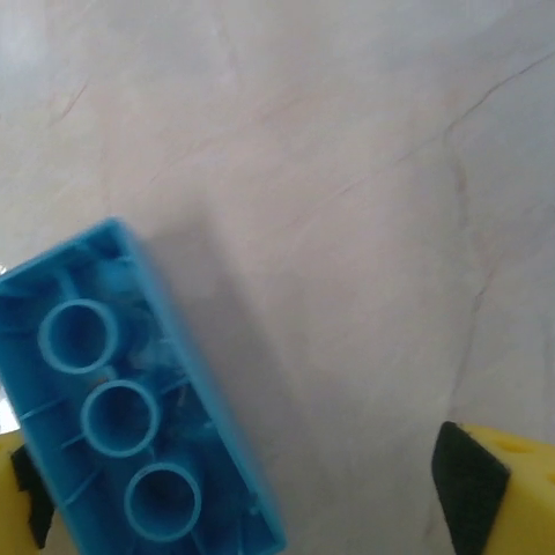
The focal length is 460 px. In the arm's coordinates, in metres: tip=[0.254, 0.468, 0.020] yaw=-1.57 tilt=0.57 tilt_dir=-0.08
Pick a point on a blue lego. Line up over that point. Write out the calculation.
Blue lego: at (139, 451)
Where the gripper would land: (248, 450)
Error right in the image: about -0.020 m
Error up in the image: about 0.004 m
Image right, in the arm's axes = (cos(yaw), sin(yaw)) = (cos(-1.57), sin(-1.57)) = (0.001, -1.000)
Image up, in the arm's axes = (-sin(yaw), cos(yaw)) = (1.000, 0.001)
Move = error right * image right + error up * image up = -0.020 * (0.001, -1.000) + 0.004 * (1.000, 0.001) = (0.004, 0.020) m
Goal = tip + move = (0.254, 0.468) + (0.004, 0.020) = (0.258, 0.488) m
Length of the move = sqrt(0.004^2 + 0.020^2) = 0.02040 m
Lined up to begin with (within 0.02 m)? 0.02040 >= 0.02, so no
